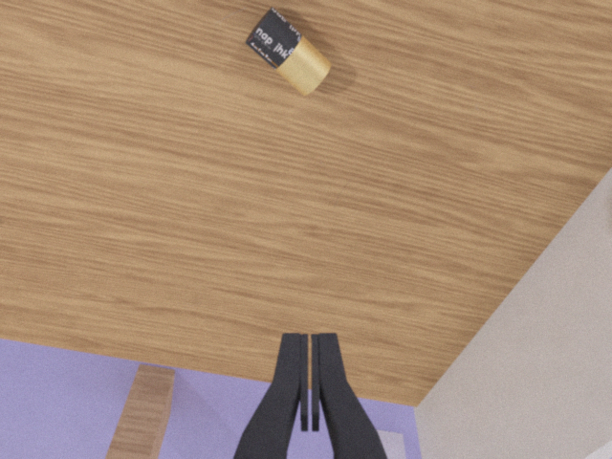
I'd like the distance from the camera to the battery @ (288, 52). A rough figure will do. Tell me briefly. From the lens, the battery @ (288, 52) is about 0.33 metres away.
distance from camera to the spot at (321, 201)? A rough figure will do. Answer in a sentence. The spot at (321, 201) has a depth from the camera of 0.46 metres.
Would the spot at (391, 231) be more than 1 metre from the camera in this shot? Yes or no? no
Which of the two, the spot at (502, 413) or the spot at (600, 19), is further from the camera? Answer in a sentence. Between the spot at (502, 413) and the spot at (600, 19), the one lying at greater depth is the spot at (502, 413).
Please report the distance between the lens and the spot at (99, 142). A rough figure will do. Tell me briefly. The depth of the spot at (99, 142) is 0.42 metres.
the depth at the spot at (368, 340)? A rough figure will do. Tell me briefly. The spot at (368, 340) is at a depth of 0.61 metres.
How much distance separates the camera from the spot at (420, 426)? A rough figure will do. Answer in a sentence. From where the picture was taken, the spot at (420, 426) is about 0.69 metres away.
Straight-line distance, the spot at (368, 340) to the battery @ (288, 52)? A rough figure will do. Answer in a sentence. As the crow flies, the spot at (368, 340) to the battery @ (288, 52) is 0.41 metres.
